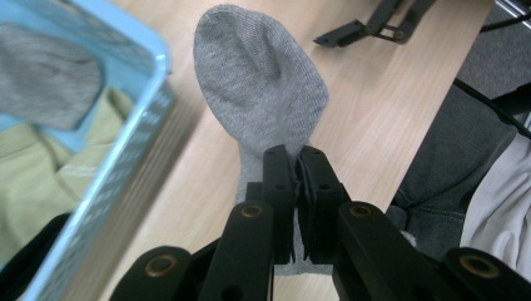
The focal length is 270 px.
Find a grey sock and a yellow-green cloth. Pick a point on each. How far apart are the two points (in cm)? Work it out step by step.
Grey sock: at (50, 74), depth ≈ 19.7 cm
Yellow-green cloth: at (46, 176), depth ≈ 20.1 cm
Gap across the image ≈ 7.5 cm
Depth gap = 20.1 - 19.7 = 0.4 cm
Straight-line distance = √(gap across the image² + depth gap²) = √(7.5² + 0.4²) = 7.5 cm
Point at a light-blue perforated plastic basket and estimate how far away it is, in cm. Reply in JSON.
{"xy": [87, 21], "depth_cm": 16.2}
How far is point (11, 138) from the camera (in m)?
0.20
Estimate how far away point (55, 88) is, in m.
0.20
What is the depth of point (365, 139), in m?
0.26
